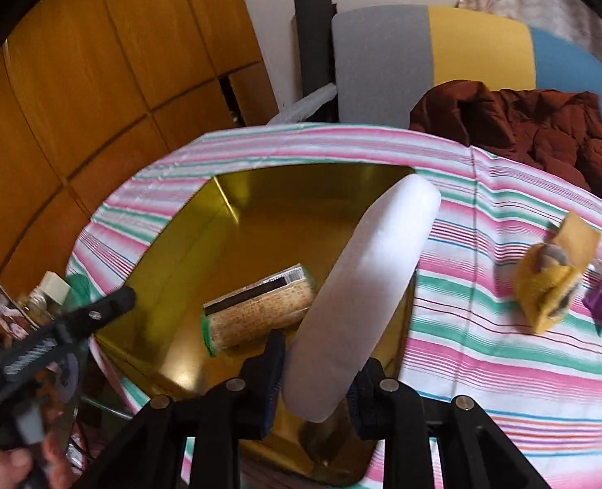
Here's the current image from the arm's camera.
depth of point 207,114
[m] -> 0.959 metres
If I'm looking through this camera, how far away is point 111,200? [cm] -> 61.9 centimetres
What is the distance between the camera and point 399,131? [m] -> 0.406 metres
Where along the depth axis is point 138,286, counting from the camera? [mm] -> 248 millimetres
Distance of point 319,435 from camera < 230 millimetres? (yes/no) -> Yes
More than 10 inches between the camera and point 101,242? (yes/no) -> Yes
